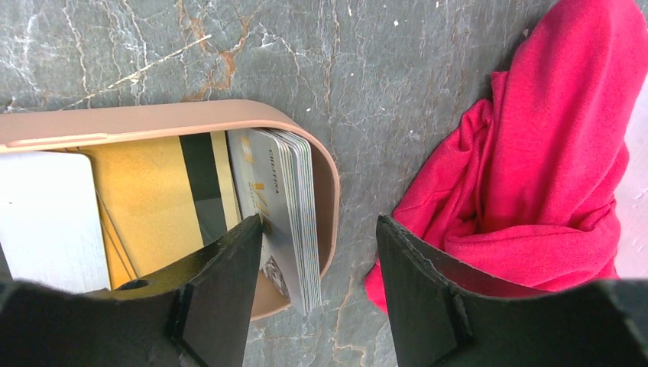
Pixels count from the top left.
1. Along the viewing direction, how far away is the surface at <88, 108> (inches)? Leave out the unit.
5.3
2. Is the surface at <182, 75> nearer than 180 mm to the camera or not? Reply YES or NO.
YES.
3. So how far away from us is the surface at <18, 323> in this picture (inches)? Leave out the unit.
1.4
